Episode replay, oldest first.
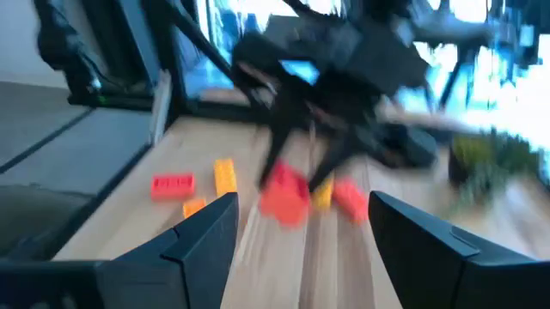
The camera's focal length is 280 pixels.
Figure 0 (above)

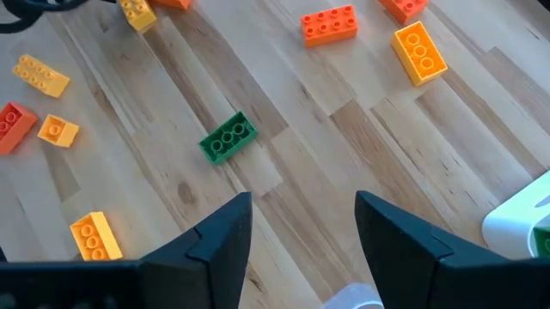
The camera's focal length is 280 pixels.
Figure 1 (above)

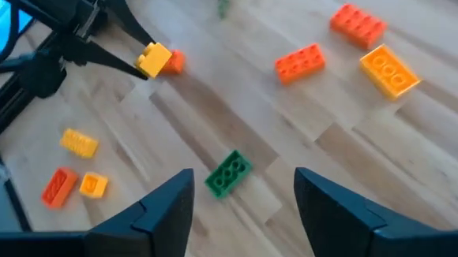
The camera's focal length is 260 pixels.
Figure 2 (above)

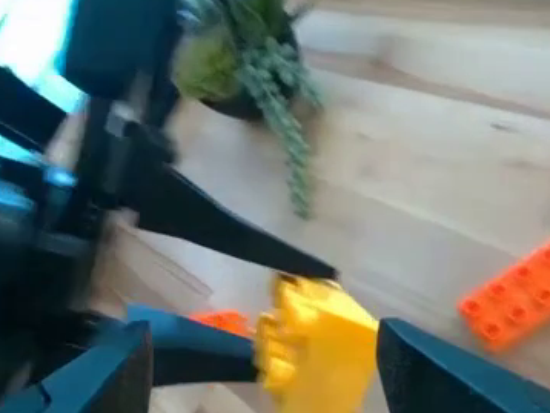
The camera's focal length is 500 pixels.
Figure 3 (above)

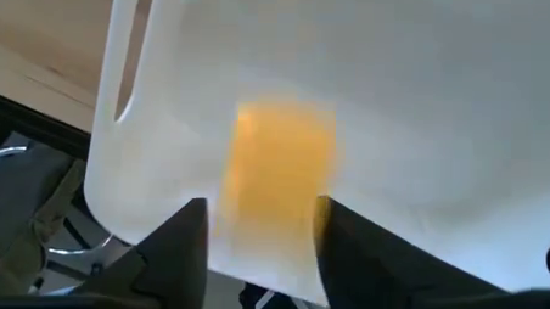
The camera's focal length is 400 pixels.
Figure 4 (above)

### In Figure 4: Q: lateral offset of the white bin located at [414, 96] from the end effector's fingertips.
Right: 8.0 cm.

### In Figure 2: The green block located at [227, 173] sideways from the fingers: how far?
Left: 0.5 cm.

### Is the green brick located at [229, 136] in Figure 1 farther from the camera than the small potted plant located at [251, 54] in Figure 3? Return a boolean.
False

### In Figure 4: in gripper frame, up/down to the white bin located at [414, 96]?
Up: 1.1 cm.

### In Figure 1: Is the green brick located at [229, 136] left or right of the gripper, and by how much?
Left: 7.2 cm.

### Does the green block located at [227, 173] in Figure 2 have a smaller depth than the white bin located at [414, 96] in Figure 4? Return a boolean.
False

